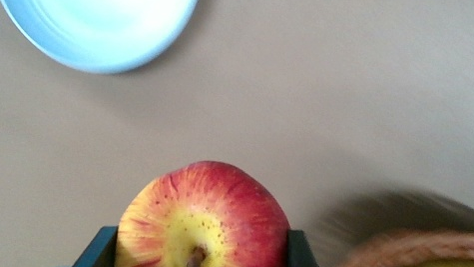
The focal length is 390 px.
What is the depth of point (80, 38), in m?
0.371
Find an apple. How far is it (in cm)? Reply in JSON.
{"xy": [200, 263], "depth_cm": 13.6}
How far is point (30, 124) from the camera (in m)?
0.415
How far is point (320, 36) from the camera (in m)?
0.343
